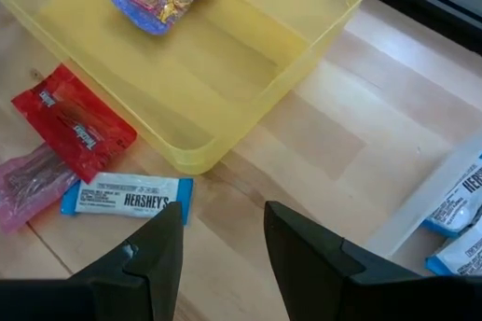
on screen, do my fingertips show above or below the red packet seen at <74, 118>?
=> Below.
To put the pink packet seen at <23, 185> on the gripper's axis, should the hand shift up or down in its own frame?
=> Down.
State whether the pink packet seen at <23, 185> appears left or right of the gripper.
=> Left.
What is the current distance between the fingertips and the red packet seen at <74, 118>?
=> 17.6 cm.
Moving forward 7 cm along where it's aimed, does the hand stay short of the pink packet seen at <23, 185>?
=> Yes.
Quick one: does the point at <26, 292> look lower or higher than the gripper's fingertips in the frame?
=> Lower.
